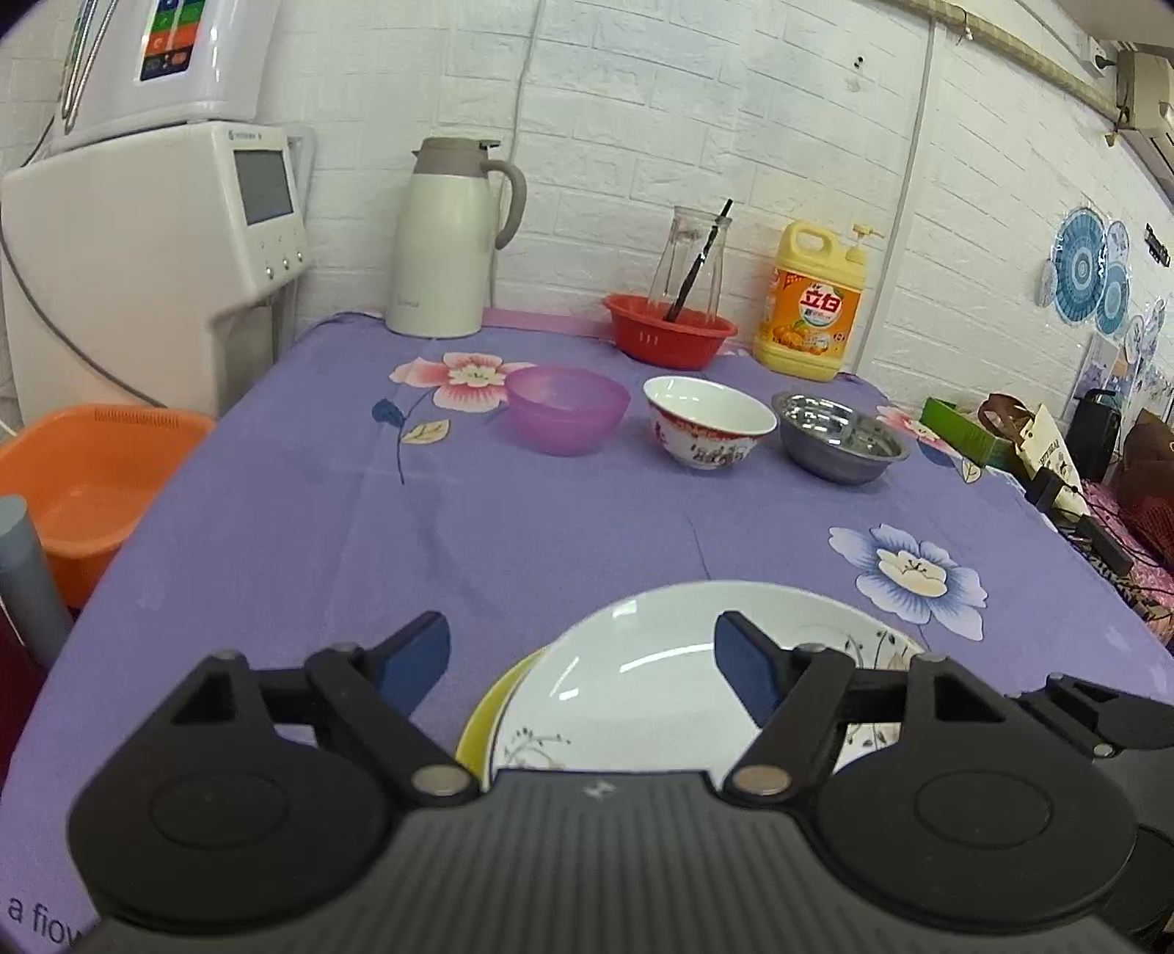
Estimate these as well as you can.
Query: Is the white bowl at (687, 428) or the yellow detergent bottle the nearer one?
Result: The white bowl
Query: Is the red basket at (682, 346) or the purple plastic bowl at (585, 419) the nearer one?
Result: The purple plastic bowl
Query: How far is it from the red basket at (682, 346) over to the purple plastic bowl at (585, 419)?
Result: 0.307 m
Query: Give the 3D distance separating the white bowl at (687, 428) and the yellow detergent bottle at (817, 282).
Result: 0.473 m
